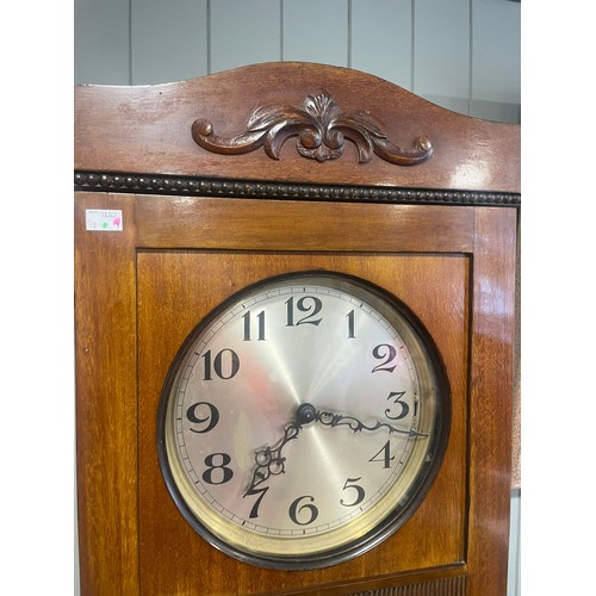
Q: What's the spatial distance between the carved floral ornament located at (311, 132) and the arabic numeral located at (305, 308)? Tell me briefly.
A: Looks like 13.4 centimetres.
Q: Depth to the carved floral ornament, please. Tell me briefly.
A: 70.1 centimetres.
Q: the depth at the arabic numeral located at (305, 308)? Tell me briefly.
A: 73.3 centimetres.
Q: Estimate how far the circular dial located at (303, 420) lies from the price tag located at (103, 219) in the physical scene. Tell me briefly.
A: 21.5 centimetres or so.
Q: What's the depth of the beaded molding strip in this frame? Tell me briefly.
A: 70.4 centimetres from the camera.
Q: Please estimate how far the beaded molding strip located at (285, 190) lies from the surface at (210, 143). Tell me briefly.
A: approx 6.6 centimetres
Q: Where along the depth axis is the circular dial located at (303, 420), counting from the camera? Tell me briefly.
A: Looks like 73.1 centimetres.
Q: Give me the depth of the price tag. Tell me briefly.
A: It's about 66.8 centimetres away.
